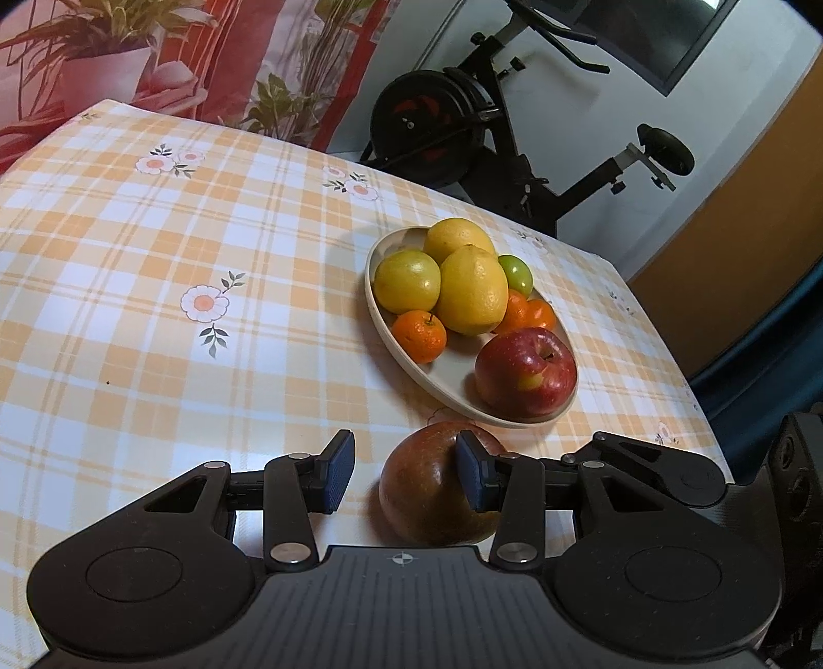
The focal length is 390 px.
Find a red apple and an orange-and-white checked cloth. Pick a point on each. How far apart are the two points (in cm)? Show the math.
Red apple: at (524, 370), depth ≈ 22.3 cm
Orange-and-white checked cloth: at (184, 317), depth ≈ 19.9 cm
Gap across the image ≈ 20.3 cm
Depth gap = 22.3 - 19.9 = 2.4 cm
Straight-line distance = √(gap across the image² + depth gap²) = √(20.3² + 2.4²) = 20.4 cm
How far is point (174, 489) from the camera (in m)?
0.077
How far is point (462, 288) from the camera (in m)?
0.256
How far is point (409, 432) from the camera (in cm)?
22.6
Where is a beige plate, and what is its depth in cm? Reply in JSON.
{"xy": [455, 361], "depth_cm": 27.6}
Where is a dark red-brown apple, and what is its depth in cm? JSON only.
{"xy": [424, 505], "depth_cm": 13.8}
